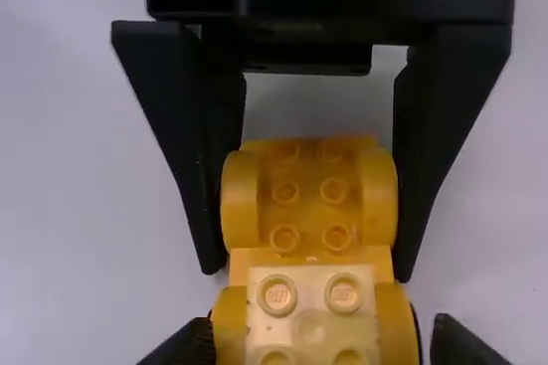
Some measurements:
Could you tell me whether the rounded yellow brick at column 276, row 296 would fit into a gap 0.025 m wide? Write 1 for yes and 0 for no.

1

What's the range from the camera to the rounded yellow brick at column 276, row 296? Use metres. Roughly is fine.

0.10 m.

